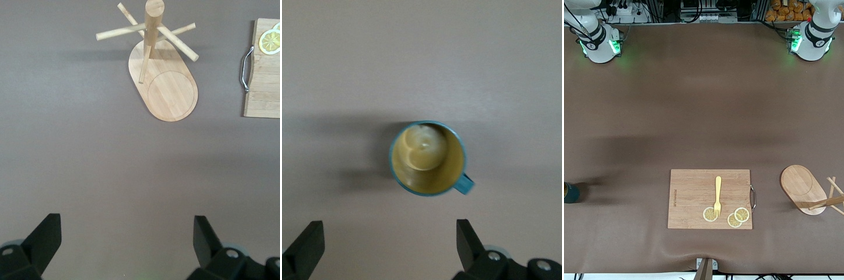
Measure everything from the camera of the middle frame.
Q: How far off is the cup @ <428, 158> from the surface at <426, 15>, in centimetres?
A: 20.1 cm.
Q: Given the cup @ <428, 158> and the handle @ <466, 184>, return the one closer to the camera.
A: The handle.
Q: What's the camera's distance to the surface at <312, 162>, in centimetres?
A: 33.0 cm.
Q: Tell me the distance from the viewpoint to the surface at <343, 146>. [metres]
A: 0.329 m.
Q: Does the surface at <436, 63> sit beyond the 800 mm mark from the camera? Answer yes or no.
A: No.
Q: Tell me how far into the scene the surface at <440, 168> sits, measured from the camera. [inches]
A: 12.9 in.
